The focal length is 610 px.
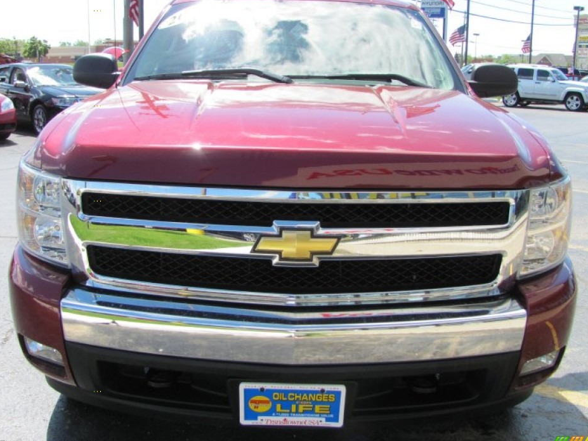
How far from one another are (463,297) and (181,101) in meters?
1.29

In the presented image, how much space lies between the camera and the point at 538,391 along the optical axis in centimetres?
304

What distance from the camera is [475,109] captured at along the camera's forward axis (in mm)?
2475

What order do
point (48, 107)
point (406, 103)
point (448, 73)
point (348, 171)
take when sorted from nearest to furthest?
point (348, 171) < point (406, 103) < point (448, 73) < point (48, 107)

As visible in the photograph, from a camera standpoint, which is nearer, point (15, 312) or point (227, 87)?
point (15, 312)

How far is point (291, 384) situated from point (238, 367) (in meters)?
0.18

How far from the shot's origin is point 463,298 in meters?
2.00

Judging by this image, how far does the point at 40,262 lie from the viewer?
209 cm

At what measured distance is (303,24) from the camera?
3394 millimetres

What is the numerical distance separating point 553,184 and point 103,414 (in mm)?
2056

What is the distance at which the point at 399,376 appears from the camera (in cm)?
191

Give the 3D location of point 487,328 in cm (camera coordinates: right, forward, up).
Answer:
(60, 190, -34)

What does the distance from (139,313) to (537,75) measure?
28175mm

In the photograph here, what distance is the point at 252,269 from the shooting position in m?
1.94

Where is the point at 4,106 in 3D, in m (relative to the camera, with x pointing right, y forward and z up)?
(-5.53, 11.63, 2.17)

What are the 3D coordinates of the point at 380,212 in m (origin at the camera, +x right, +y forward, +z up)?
(0.27, 1.91, 0.02)

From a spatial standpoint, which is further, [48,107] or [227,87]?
[48,107]

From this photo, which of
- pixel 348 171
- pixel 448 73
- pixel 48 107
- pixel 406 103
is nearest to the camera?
pixel 348 171

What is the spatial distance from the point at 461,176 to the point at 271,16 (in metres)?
1.95

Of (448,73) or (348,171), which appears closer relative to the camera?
(348,171)

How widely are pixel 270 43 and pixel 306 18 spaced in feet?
1.11

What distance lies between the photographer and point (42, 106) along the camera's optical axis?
12.7 m

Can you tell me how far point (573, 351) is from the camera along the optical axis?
3.47 meters
